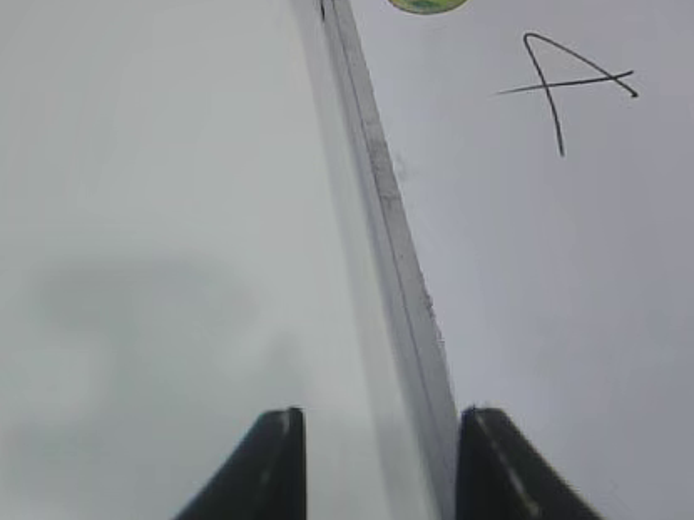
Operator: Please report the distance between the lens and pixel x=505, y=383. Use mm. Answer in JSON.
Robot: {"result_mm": 363}
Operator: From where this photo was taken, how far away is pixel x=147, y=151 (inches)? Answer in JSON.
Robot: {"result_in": 18.5}
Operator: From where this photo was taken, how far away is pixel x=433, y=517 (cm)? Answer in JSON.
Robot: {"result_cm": 33.2}
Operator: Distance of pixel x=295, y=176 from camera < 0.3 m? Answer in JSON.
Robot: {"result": false}
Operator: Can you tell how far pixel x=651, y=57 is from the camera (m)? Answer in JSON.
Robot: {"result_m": 0.474}
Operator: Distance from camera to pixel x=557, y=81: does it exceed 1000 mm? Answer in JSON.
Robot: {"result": false}
